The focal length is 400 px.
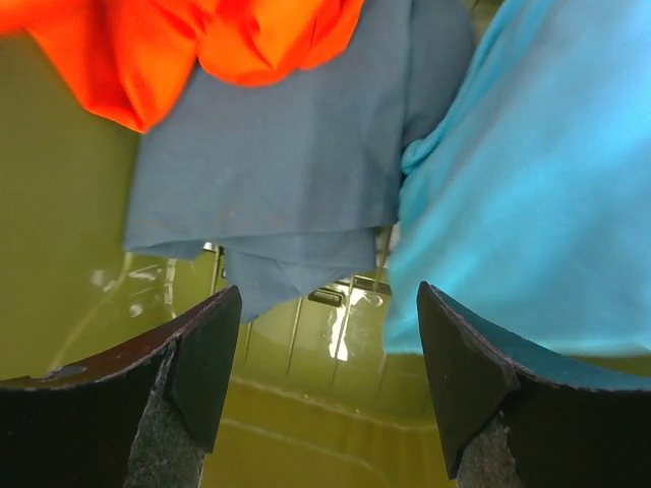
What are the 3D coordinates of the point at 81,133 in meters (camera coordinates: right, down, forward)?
(-0.124, -0.056, 0.196)

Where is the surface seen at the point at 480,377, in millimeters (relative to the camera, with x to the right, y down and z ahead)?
(33, 29, 88)

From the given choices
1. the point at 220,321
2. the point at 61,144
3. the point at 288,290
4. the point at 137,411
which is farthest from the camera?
the point at 288,290

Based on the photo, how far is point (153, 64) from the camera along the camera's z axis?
197 mm

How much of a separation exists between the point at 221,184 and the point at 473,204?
13.3 cm

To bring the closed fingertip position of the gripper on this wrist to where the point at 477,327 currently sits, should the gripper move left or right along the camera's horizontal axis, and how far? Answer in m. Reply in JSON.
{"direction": "right", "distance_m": 0.039}

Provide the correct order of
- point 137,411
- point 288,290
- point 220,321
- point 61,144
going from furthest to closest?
point 288,290 → point 61,144 → point 220,321 → point 137,411

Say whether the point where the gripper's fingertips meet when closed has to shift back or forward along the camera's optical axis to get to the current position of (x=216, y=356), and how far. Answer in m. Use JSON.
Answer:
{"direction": "back", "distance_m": 0.030}

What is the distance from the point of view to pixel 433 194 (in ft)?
0.627

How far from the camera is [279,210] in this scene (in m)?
0.220

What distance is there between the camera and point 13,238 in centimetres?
17.8

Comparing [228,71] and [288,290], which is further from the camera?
[288,290]

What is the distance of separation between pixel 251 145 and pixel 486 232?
0.420 ft

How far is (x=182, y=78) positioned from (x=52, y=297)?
0.430 feet

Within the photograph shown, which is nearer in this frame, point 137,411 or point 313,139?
point 137,411

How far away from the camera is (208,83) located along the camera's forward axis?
20.8 centimetres

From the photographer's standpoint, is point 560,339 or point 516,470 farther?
point 560,339

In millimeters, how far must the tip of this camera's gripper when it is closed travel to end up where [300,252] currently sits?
87

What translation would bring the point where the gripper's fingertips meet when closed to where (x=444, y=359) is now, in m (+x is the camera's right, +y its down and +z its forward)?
(0.035, 0.015, -0.033)

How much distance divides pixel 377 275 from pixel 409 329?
0.210 feet

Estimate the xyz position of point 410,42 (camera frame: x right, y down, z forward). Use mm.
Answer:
(41, -107, 207)

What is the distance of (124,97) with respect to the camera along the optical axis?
20.2cm

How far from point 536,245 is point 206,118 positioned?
0.171 metres

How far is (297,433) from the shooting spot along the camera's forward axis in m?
0.252

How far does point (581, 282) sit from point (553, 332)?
2.1 centimetres

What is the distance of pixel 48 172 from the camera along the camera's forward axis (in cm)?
18.6

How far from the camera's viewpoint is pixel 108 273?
0.777 ft
